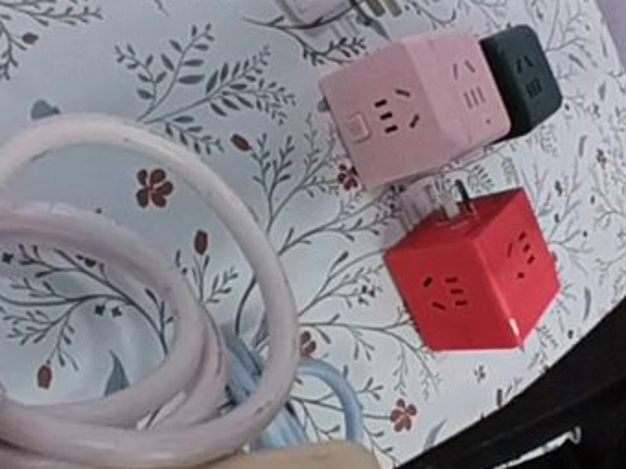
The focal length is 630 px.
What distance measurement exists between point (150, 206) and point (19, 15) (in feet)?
0.303

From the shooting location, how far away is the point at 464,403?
0.341m

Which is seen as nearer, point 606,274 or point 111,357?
point 111,357

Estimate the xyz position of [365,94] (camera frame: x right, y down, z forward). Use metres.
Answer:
(0.025, -0.065, 0.288)

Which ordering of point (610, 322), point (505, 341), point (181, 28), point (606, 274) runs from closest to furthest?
point (610, 322)
point (181, 28)
point (505, 341)
point (606, 274)

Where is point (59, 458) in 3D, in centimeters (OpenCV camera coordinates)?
(-4.1, 3.6, 9.2)

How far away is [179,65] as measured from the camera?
257 mm

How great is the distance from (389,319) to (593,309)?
0.774ft

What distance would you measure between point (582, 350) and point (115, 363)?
0.531 feet

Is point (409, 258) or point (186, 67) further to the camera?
point (409, 258)

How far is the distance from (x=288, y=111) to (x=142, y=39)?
7.7 centimetres

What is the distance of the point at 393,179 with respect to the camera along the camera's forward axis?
0.296m

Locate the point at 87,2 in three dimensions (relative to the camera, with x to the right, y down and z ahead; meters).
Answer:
(-0.090, -0.096, 0.233)

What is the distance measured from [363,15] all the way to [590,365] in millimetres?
263

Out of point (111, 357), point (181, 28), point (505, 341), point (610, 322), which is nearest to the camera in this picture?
point (610, 322)

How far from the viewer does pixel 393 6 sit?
1.167 ft

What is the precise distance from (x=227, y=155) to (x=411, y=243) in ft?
0.338

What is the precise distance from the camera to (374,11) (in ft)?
1.127

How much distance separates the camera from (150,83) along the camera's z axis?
0.809ft

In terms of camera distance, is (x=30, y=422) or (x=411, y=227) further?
(x=411, y=227)

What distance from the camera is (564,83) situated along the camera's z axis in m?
0.487

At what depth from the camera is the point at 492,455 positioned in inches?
4.67

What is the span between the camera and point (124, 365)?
221mm
